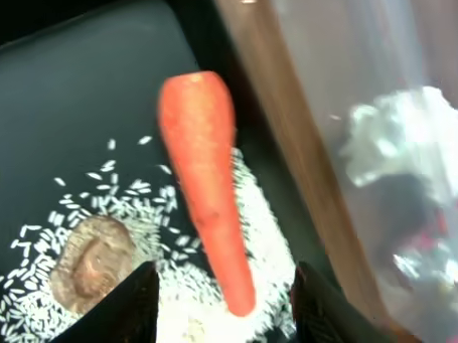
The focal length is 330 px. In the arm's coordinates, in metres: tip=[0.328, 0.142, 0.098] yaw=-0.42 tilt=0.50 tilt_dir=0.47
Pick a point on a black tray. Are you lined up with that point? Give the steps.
Black tray: at (5, 36)
Where the gripper would land: (169, 205)
Offset right in the image: about -0.082 m
Offset up in the image: about 0.090 m
Image right, in the arm's axes = (cos(yaw), sin(yaw)) = (cos(-0.42), sin(-0.42)) = (0.913, -0.408)
Image up, in the arm's axes = (-sin(yaw), cos(yaw)) = (0.408, 0.913)
Move = offset right * image right + offset up * image up = -0.082 * (0.913, -0.408) + 0.090 * (0.408, 0.913) = (-0.038, 0.116) m
Goal = tip + move = (0.328, 0.142) + (-0.038, 0.116) = (0.290, 0.258) m
Distance to move = sqrt((-0.038)^2 + 0.116^2) = 0.122 m
Lined up (within 0.02 m)? 0.122 >= 0.02, so no
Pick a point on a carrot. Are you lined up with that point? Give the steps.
Carrot: at (195, 105)
Where the gripper would land: (169, 205)
Offset right in the image: about 0.007 m
Offset up in the image: about 0.057 m
Image right, in the arm's axes = (cos(yaw), sin(yaw)) = (cos(-0.42), sin(-0.42)) = (0.913, -0.408)
Image up, in the arm's axes = (-sin(yaw), cos(yaw)) = (0.408, 0.913)
Move = offset right * image right + offset up * image up = 0.007 * (0.913, -0.408) + 0.057 * (0.408, 0.913) = (0.030, 0.049) m
Goal = tip + move = (0.328, 0.142) + (0.030, 0.049) = (0.358, 0.191) m
Distance to move = sqrt(0.030^2 + 0.049^2) = 0.057 m
Lined up (within 0.02 m)? 0.057 >= 0.02, so no
